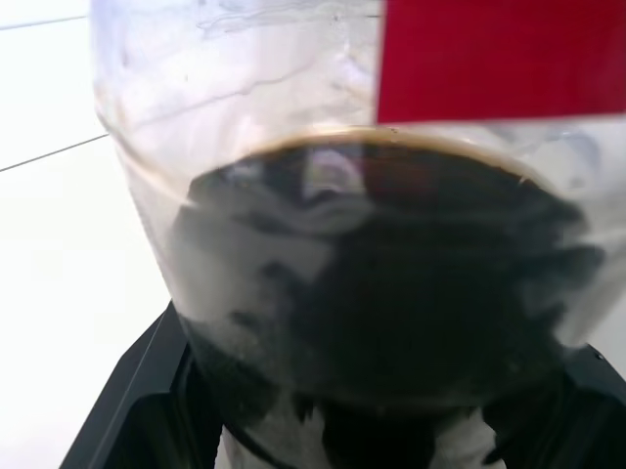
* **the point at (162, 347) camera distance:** 69 millimeters
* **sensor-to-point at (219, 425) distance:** 78 millimeters
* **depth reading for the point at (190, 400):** 65 millimeters
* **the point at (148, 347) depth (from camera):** 69 millimeters
